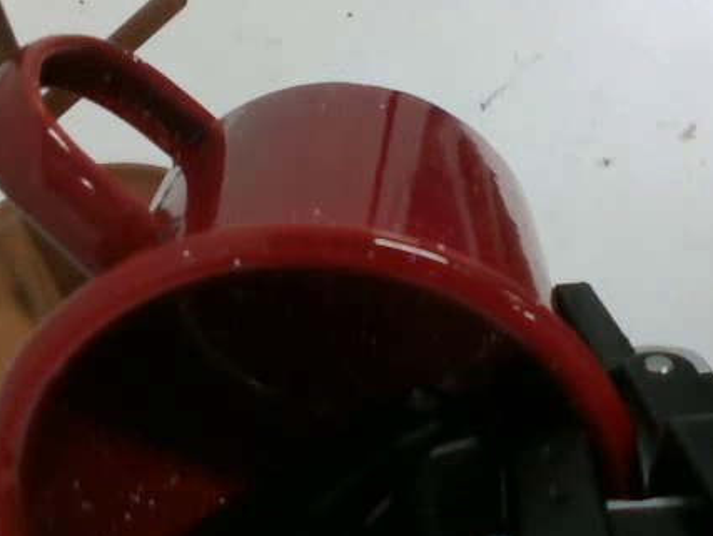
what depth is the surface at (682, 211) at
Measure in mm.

494 mm

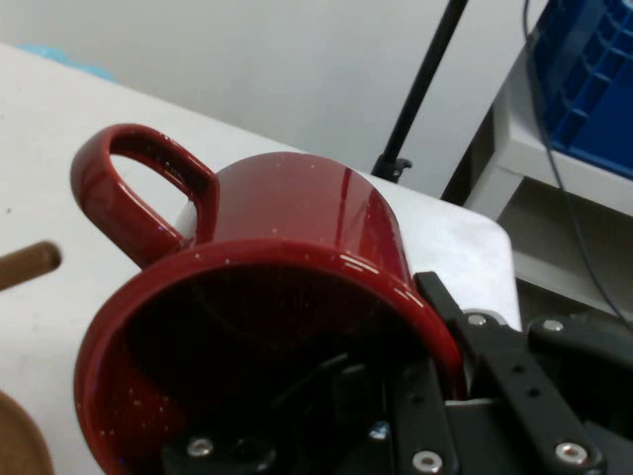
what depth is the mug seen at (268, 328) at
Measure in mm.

209 mm

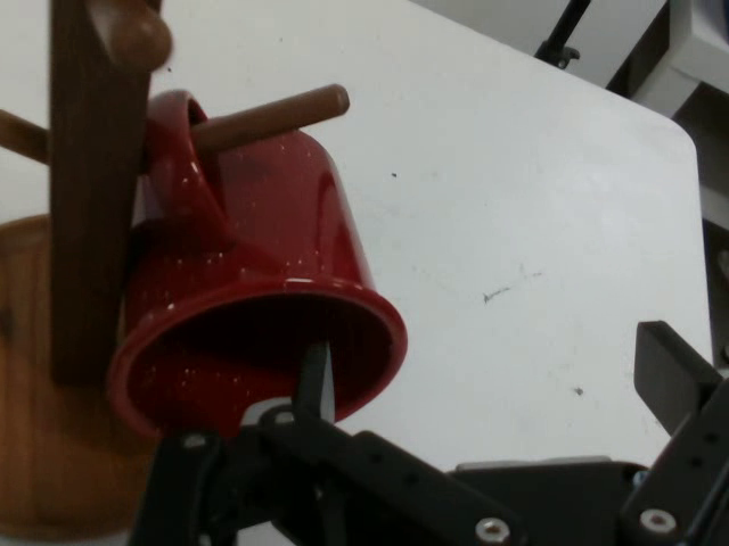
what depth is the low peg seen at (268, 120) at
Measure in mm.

200 mm

